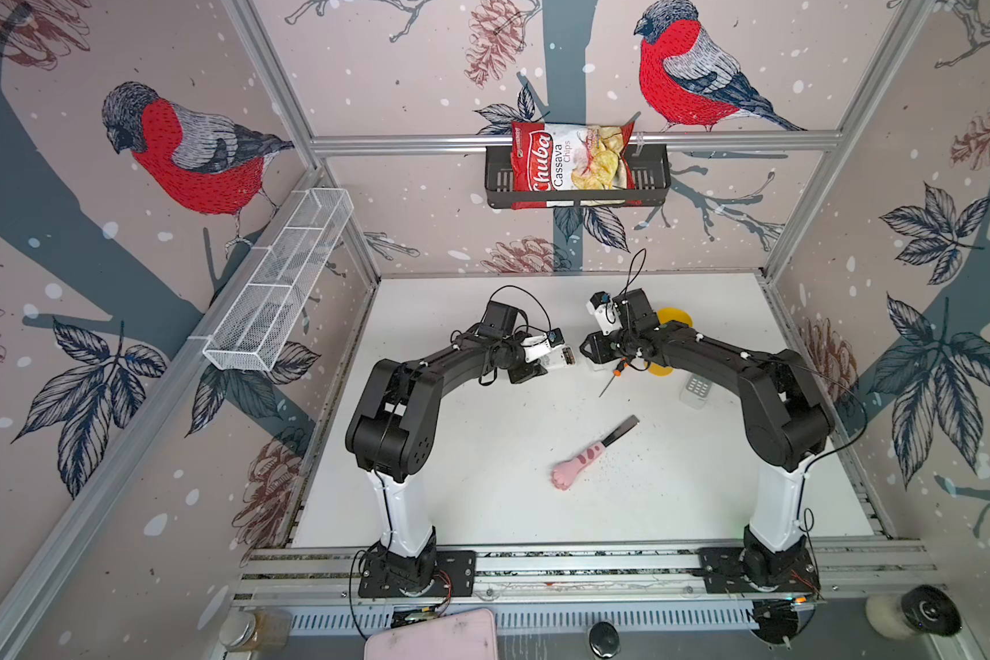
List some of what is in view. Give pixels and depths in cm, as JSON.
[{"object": "red cassava chips bag", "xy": [552, 164], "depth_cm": 88.8}]
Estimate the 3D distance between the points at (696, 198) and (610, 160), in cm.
34.0
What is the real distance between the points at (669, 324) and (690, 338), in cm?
8.7
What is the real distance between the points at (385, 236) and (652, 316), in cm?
80.0
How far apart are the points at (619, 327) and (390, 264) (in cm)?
77.0
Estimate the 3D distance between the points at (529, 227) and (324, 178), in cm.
51.6
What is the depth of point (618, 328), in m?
0.883
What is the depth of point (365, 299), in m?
1.251
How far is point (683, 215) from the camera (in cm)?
114.3
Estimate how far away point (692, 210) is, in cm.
112.7
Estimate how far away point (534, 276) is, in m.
1.267
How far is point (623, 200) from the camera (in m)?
0.914
